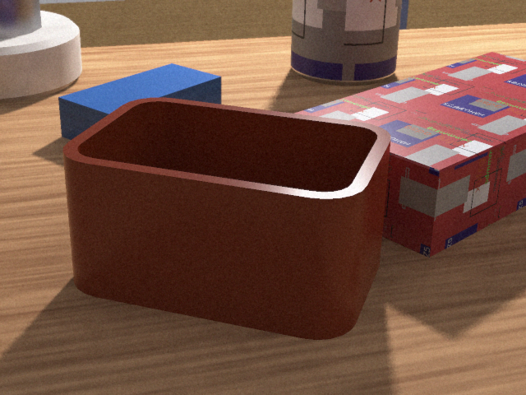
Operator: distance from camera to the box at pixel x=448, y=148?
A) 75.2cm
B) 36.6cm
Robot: B
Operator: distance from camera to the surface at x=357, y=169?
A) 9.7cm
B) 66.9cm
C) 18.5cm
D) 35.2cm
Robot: D
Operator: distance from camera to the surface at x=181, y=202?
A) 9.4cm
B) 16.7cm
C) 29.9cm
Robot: C
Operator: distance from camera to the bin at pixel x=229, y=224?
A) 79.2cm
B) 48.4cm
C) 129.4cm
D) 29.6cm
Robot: D
